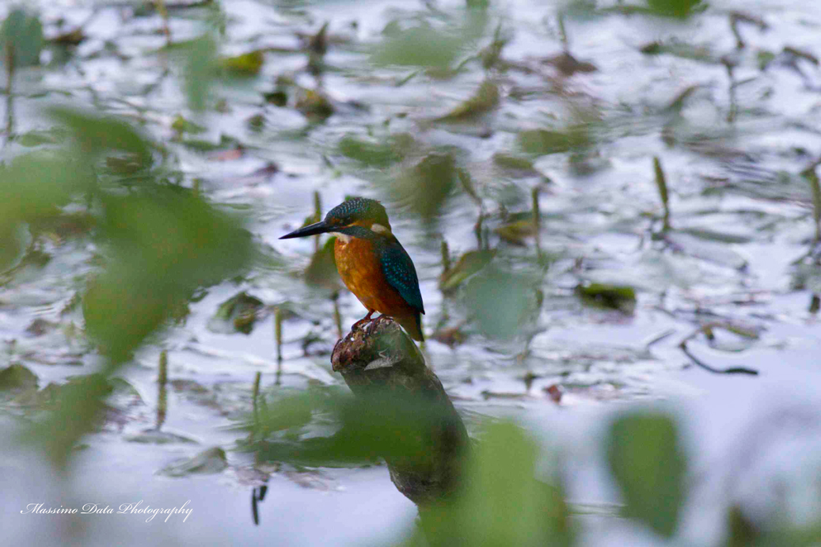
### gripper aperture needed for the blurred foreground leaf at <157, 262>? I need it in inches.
2.5 in

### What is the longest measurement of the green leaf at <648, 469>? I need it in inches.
2.5 in

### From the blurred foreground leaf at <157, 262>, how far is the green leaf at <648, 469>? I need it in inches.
10.6 in

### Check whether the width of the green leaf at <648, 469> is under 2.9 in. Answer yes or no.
yes

